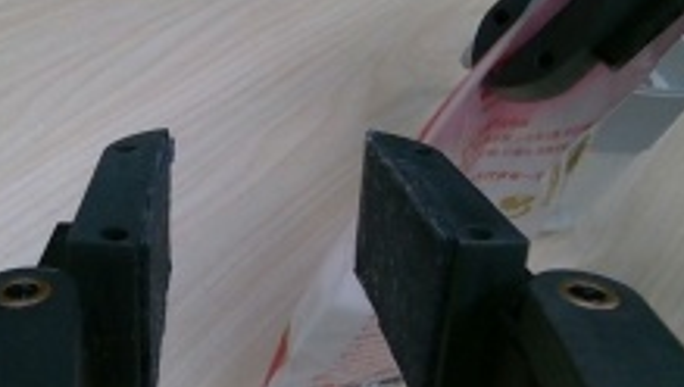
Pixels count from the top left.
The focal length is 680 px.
Along the camera's viewing axis, pixel (232,379) is 26.9 cm out.
From pixel (410,257) to pixel (213,157) it is 26.0 cm.
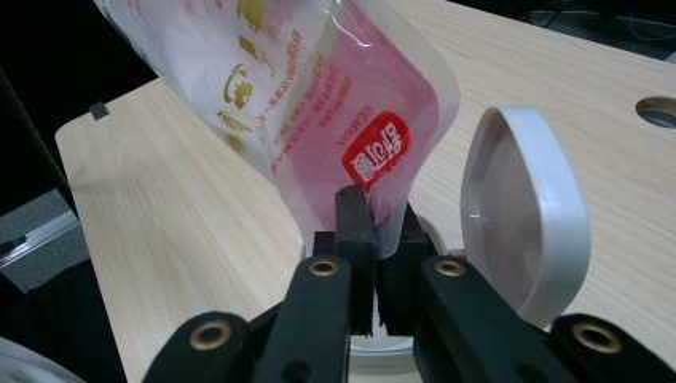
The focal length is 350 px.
Along the camera's viewing axis, the pouch located at (319,88) is 11.5 cm out.
From pixel (142,90) to the pouch located at (319,88) it is 52.5 cm.
